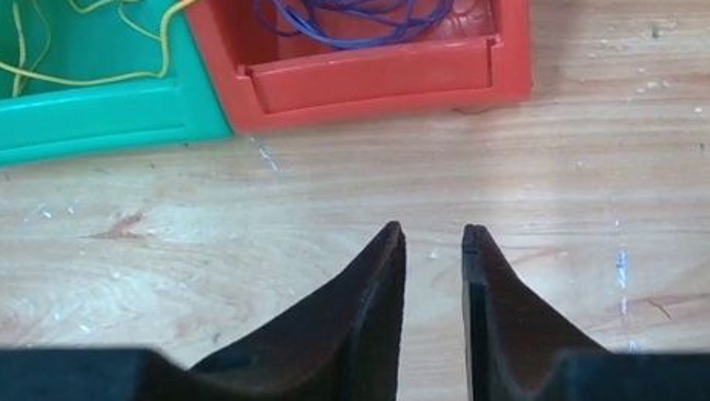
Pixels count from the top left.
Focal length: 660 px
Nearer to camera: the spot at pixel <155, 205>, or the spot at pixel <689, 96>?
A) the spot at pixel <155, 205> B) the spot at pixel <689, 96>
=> B) the spot at pixel <689, 96>
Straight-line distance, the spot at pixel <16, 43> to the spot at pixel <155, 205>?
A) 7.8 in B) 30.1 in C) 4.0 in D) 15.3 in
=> C) 4.0 in
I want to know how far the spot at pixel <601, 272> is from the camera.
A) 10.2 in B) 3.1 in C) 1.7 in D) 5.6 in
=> A) 10.2 in
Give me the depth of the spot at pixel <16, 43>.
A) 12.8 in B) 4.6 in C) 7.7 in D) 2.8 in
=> A) 12.8 in
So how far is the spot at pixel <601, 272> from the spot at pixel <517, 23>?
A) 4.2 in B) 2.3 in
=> A) 4.2 in
